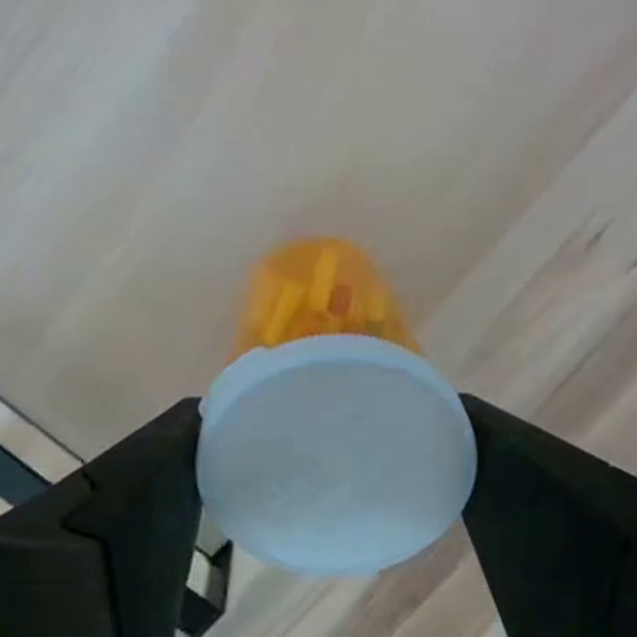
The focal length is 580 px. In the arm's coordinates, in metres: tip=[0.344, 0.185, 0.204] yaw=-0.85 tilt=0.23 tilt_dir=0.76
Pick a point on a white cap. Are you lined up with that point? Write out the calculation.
White cap: pixel (338, 452)
Spot straight below the gripper: (324, 424)
Error right in the picture ≈ 0.001 m
Error up in the picture ≈ 0.001 m
Picture right, in the arm's axes = (cos(yaw), sin(yaw)) = (cos(-0.85), sin(-0.85)) = (0.660, -0.751)
Picture up, in the arm's axes = (-sin(yaw), cos(yaw)) = (0.751, 0.660)
Move = error right × picture right + error up × picture up = 0.001 × (0.660, -0.751) + 0.001 × (0.751, 0.660) = (0.001, 0.000) m
Goal = tip + move = (0.344, 0.185) + (0.001, 0.000) = (0.345, 0.185) m
Distance to move = √(0.001² + 0.000²) = 0.001 m
Lined up (within 0.02 m)? 0.001 < 0.02, so yes
